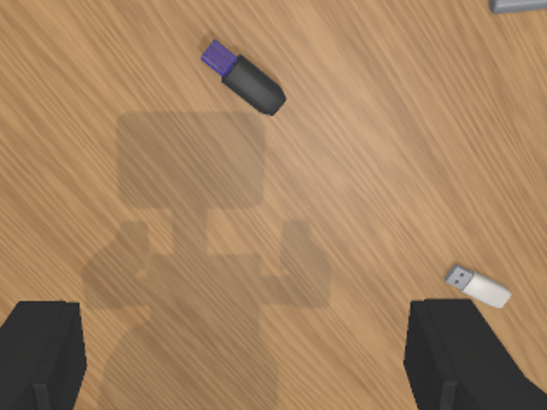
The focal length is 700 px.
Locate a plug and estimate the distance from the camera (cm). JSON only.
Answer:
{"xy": [244, 78], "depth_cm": 35.7}

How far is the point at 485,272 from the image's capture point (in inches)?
16.78

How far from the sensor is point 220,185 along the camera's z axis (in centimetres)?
39.4

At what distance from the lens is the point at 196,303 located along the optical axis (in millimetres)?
423

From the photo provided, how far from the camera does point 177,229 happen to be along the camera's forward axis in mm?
403
